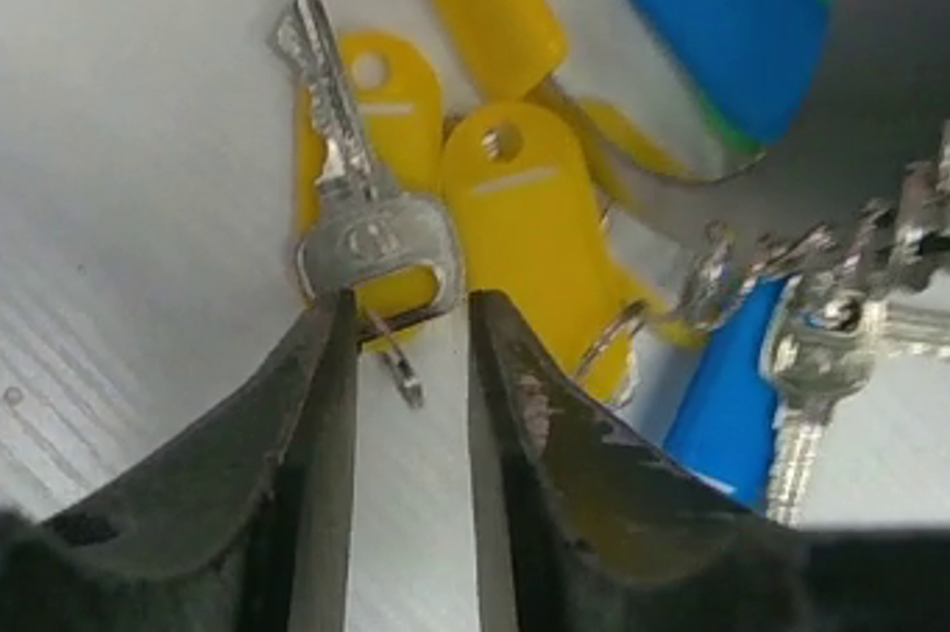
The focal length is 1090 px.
### To pan the camera from the silver key at pixel 369,232 toward the yellow tag at pixel 516,190, which way should it not turn, left or right?
left

### If the yellow tag at pixel 516,190 got shoved away from the silver key at pixel 369,232, would it move to the right from the camera's view?
yes

